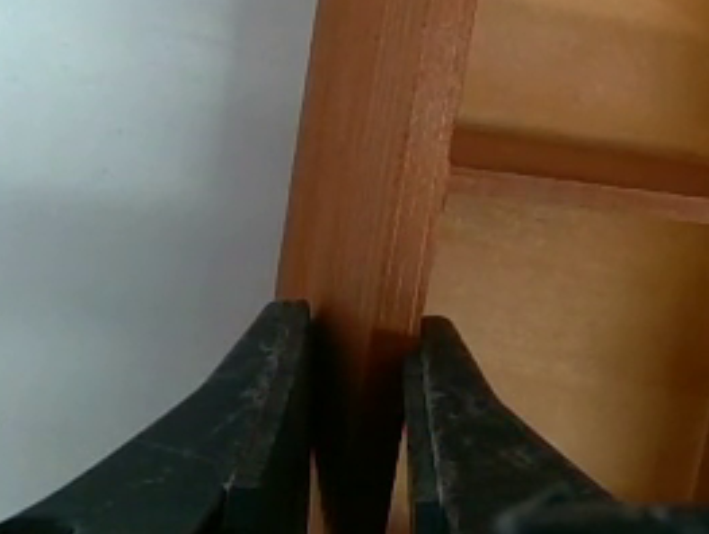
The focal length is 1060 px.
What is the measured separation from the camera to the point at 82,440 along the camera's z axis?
0.563ft

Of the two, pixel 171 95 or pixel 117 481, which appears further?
pixel 171 95

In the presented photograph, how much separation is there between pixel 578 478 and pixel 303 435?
0.041 metres

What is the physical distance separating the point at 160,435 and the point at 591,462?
0.109 metres

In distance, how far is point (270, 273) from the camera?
6.80 inches

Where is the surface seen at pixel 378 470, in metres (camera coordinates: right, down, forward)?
(0.003, 0.023, 0.123)

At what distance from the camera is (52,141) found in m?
0.157

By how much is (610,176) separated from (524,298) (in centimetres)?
3.7

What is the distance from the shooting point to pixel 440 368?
0.117 metres

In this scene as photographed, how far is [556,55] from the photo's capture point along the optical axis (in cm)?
16.2

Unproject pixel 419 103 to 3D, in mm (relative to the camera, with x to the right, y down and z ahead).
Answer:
(7, -17, 108)

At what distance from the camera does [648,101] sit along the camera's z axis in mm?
167

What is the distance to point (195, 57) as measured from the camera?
0.159 metres

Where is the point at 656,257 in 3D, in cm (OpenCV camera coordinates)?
(5.2, -0.2, 17.8)

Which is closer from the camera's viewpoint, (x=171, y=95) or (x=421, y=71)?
(x=421, y=71)

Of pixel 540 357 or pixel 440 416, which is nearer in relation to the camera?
pixel 440 416

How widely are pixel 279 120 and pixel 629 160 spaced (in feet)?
0.180

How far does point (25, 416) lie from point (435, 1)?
0.099 metres

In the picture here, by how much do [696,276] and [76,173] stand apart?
0.343 ft

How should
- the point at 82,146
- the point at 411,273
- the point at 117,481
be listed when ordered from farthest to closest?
the point at 82,146 → the point at 411,273 → the point at 117,481

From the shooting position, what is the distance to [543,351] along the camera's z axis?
0.178 meters

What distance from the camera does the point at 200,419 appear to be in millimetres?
103

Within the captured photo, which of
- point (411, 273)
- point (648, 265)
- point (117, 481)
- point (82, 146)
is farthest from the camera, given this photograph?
point (648, 265)
